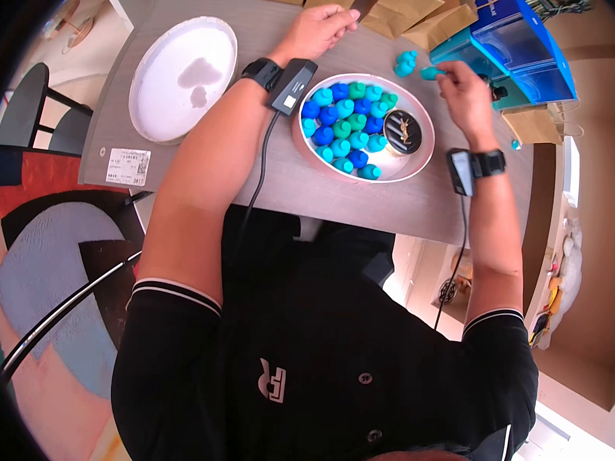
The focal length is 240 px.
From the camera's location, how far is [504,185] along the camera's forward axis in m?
0.247

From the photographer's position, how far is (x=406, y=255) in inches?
45.42

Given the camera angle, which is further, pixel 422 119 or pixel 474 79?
pixel 422 119

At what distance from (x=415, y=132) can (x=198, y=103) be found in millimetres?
324

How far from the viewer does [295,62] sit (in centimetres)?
21.6

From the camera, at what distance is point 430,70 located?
27.8 cm

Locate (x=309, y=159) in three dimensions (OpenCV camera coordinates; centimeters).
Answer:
(0.1, -10.0, 32.1)

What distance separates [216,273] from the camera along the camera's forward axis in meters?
0.224

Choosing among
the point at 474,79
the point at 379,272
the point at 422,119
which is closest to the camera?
the point at 474,79

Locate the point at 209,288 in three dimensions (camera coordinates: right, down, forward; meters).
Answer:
(-0.090, 0.051, 0.197)

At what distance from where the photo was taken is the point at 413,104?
298 millimetres

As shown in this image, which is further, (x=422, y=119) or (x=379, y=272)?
(x=379, y=272)

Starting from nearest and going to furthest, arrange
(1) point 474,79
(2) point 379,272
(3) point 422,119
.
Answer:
(1) point 474,79, (3) point 422,119, (2) point 379,272

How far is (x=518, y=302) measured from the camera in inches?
8.62

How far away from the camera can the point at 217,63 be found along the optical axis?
26.4 centimetres

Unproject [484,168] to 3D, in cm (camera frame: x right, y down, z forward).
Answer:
(24.3, -9.1, 25.3)

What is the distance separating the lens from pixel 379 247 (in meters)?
0.504

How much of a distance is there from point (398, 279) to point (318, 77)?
3.632 ft

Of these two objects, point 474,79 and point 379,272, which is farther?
point 379,272

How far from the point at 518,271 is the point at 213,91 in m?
0.518

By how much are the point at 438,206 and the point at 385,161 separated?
5.44 inches

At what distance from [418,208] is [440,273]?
0.832 metres

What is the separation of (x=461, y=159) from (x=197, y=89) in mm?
376
